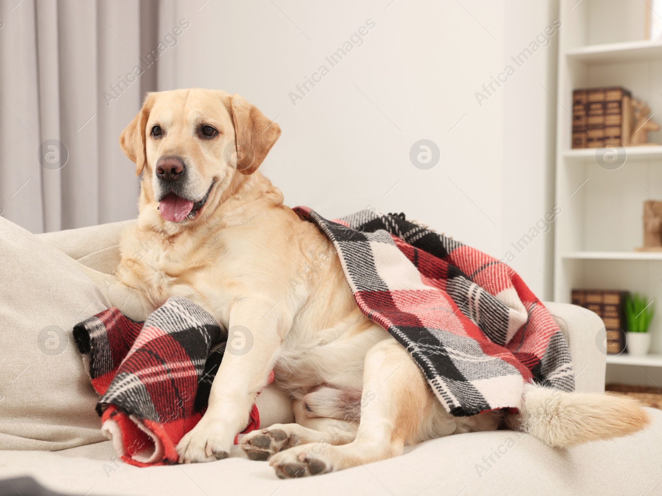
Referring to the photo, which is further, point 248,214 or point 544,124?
point 544,124

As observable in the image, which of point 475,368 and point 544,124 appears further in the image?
point 544,124

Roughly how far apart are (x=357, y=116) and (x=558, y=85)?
104 cm

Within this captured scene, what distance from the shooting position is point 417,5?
2.46 m

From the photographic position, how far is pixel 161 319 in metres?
1.05

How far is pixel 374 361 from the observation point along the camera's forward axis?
1078mm

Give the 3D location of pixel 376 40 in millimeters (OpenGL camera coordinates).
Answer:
(202, 926, -2552)

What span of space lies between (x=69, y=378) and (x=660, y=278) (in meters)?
3.00

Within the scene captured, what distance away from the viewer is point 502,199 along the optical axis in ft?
7.64

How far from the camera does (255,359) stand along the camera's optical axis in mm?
1082

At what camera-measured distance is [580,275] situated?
3.18 metres

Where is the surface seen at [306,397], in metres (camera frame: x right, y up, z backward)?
(-0.05, -0.32, -1.24)

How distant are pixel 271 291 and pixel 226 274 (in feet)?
0.33

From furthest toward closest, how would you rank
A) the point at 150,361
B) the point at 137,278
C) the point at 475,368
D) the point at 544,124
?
the point at 544,124, the point at 137,278, the point at 475,368, the point at 150,361

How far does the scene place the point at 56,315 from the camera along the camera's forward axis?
3.17 ft

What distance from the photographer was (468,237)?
2419 millimetres

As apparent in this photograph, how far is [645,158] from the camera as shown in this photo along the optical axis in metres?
2.93

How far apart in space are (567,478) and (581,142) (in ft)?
7.54

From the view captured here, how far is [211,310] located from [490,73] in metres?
1.67

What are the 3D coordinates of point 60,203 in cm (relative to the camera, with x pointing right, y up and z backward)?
(-103, 17, -218)

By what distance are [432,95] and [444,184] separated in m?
0.39

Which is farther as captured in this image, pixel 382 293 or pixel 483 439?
pixel 382 293

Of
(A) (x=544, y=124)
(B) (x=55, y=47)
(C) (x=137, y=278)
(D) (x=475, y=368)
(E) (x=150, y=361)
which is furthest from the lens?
(A) (x=544, y=124)
